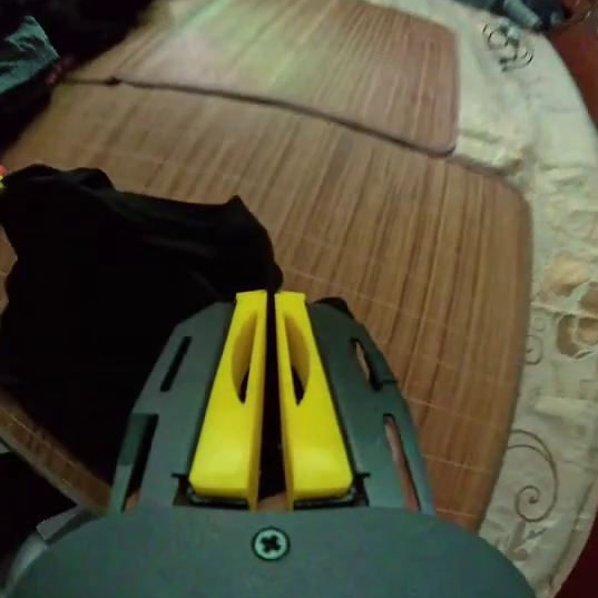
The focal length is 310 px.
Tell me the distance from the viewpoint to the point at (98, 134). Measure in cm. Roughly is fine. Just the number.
64

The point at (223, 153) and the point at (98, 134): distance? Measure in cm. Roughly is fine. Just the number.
37

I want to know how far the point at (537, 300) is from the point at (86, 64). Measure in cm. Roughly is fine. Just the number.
150

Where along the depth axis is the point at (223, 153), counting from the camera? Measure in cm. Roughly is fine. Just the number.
63

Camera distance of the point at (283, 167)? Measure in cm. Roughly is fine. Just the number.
63

